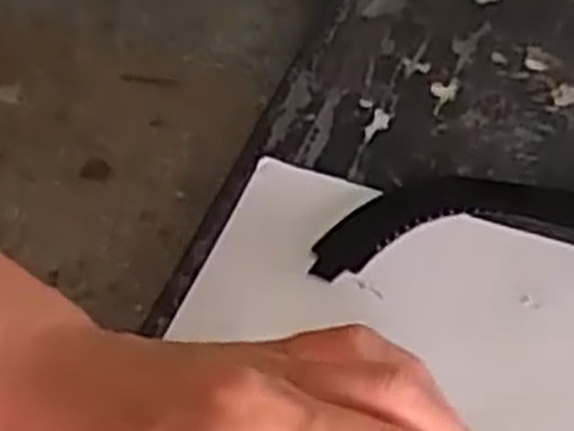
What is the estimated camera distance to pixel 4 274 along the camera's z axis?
0.311 meters

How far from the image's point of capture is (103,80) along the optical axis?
1638mm

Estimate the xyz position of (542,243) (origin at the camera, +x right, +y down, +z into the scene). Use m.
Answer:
(0.090, 0.010, 0.352)

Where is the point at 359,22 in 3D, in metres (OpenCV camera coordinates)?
(0.031, -0.083, 0.439)

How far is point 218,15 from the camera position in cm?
166.5

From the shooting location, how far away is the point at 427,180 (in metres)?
0.373

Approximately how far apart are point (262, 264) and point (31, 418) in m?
0.108

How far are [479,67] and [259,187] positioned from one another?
112 millimetres

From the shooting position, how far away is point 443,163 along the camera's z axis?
1.245 feet

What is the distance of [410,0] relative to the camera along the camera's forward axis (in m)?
0.445

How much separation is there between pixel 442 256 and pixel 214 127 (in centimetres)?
113.7

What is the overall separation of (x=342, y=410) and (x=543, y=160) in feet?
0.539

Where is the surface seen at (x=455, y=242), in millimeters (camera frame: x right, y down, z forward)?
(60, 10, 352)

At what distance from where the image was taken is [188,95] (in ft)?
5.061

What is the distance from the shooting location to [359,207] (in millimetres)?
363

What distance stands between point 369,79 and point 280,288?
0.114 metres

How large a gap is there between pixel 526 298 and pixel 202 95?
1.241 metres

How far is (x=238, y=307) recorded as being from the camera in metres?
0.338
